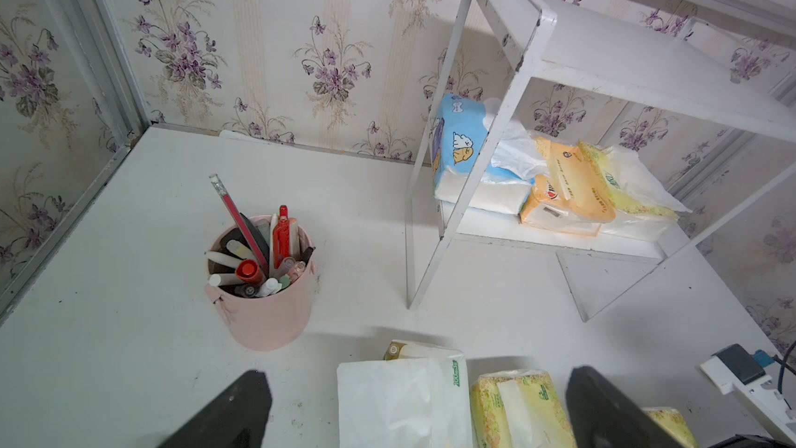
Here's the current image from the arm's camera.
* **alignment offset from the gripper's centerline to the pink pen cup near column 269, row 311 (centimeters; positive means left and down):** [14.3, 12.9]
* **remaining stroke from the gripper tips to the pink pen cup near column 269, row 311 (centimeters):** 15.9
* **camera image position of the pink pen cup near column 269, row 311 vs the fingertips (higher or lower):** higher
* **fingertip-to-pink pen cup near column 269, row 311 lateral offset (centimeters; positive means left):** 14.3
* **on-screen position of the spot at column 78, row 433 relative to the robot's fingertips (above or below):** below
